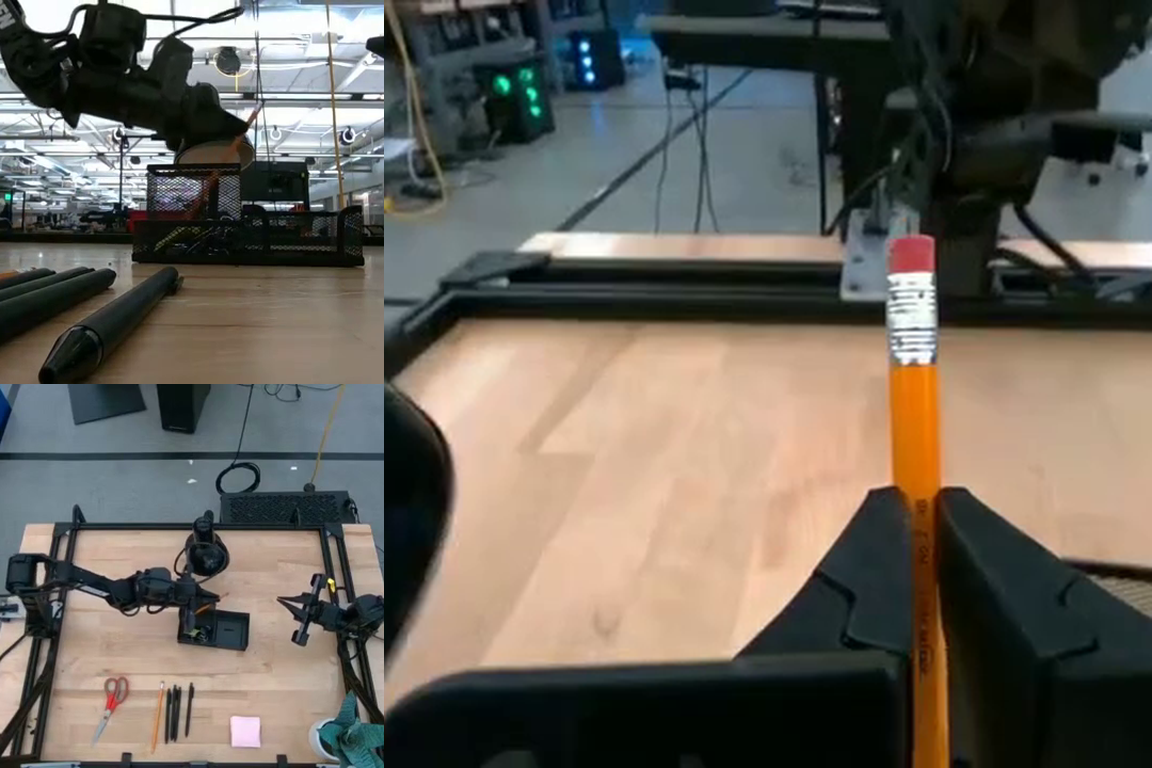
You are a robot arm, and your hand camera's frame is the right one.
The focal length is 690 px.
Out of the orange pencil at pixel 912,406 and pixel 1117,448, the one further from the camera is pixel 1117,448.
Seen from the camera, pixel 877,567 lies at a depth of 3.0 inches.
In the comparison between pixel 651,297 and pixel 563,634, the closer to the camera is pixel 563,634.
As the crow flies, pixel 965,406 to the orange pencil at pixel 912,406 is 12.1 inches.
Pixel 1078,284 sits 18.3 inches from the camera.
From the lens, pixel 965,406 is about 15.5 inches away.
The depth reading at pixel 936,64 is 15.3 inches.
